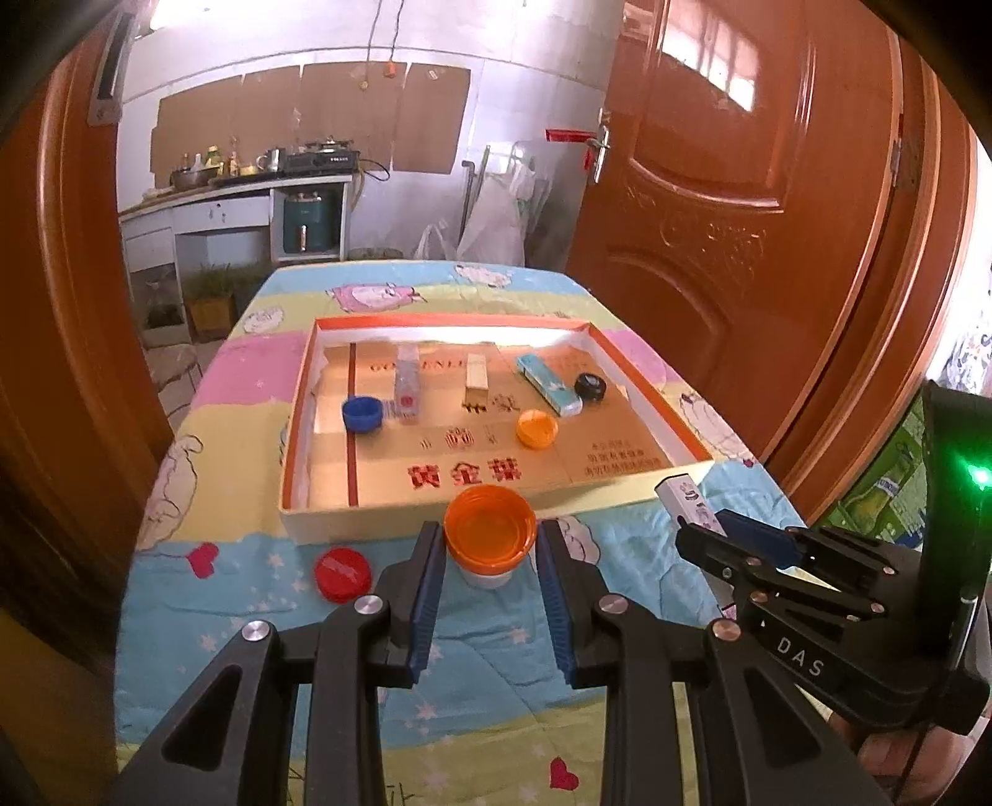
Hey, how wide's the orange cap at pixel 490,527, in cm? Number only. 2.9
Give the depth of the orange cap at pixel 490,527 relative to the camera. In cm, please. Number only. 12.0
